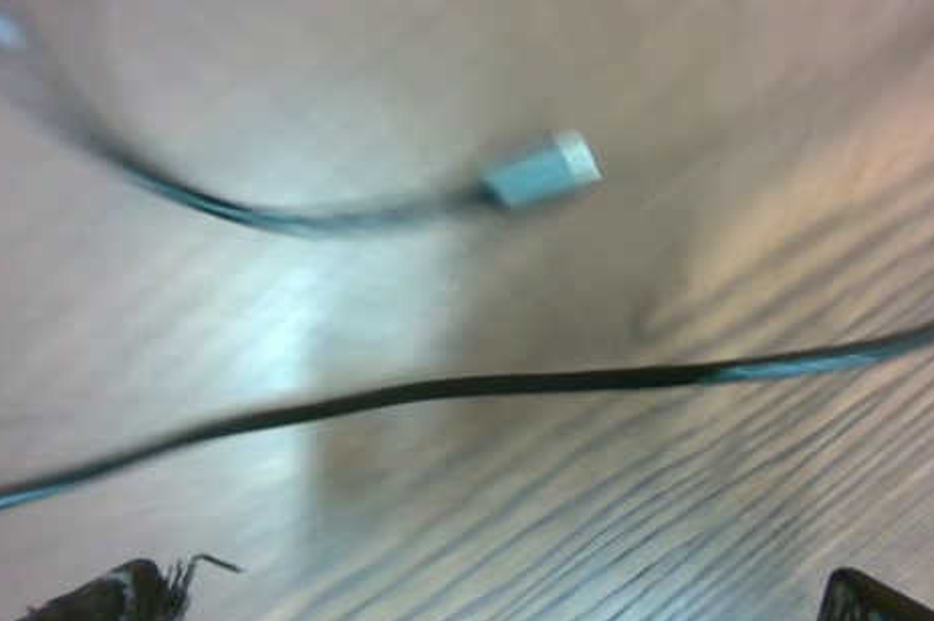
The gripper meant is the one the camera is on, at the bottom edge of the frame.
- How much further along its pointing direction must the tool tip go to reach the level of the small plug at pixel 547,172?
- About 12.5 centimetres.
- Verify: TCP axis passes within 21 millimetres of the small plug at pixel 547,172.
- Nope.
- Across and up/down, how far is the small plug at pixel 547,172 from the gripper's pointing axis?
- Right: 1.2 centimetres, up: 4.2 centimetres.
